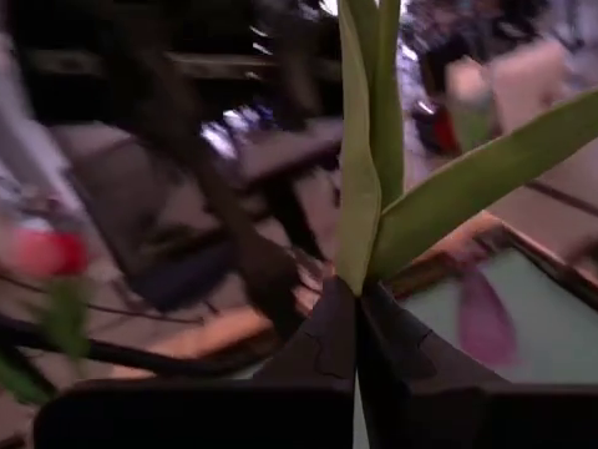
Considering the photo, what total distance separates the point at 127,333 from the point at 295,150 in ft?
6.17

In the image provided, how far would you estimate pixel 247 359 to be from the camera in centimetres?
60.9

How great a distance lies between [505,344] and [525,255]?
0.552ft

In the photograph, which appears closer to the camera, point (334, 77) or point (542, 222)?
point (334, 77)

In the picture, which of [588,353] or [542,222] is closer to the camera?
[588,353]

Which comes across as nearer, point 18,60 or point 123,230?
point 18,60

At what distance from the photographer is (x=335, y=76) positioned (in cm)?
23.5

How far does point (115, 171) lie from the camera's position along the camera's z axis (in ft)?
6.06

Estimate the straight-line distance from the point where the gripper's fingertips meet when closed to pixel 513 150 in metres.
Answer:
0.07

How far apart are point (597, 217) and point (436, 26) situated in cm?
303.3

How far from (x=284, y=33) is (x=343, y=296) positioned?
0.586ft

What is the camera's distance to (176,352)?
2.357ft

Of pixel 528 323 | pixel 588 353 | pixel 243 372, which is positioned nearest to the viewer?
pixel 588 353

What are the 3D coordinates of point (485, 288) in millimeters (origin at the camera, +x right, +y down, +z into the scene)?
(215, 74, 457)

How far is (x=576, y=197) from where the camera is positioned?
2.08 metres

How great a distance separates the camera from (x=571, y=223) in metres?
1.91

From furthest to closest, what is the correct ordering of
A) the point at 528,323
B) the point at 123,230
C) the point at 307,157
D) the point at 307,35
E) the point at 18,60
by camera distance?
the point at 123,230 > the point at 307,157 > the point at 528,323 > the point at 307,35 > the point at 18,60

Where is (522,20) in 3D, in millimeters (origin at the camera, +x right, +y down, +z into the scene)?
(2262, -2059, 3979)

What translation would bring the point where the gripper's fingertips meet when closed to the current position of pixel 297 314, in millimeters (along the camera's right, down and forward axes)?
(-17, 117, 502)

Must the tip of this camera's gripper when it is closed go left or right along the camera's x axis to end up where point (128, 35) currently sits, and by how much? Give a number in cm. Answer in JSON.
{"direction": "left", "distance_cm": 9.6}

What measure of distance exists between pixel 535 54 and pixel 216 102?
111.33 inches

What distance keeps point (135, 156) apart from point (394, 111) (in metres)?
1.95

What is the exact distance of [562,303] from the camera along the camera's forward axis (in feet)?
1.61

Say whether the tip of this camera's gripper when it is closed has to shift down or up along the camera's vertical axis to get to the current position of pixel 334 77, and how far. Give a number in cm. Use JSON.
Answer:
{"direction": "up", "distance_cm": 10.4}

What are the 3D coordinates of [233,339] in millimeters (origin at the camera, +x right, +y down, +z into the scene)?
(-107, 190, 672)

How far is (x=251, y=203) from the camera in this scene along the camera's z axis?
1.06 meters

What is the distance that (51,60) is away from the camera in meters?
0.20
